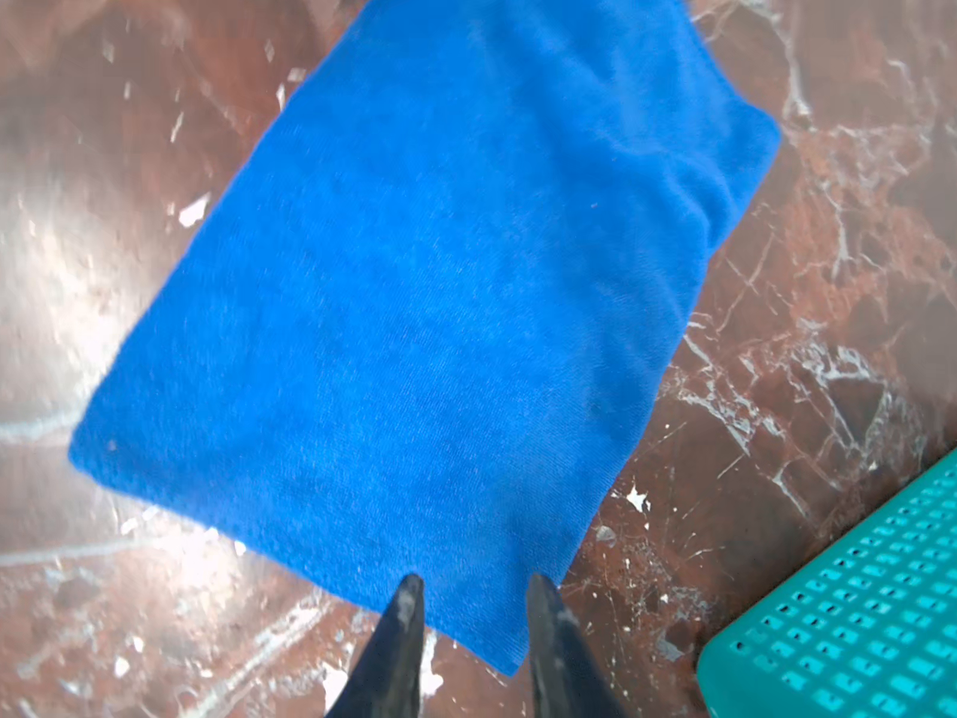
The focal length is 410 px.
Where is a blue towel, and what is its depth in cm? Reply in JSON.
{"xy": [380, 385], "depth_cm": 16.4}
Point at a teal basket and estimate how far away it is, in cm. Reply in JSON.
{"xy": [914, 624], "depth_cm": 16.6}
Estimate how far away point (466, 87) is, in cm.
17.0
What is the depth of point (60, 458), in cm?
14.1
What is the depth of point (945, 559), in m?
0.185
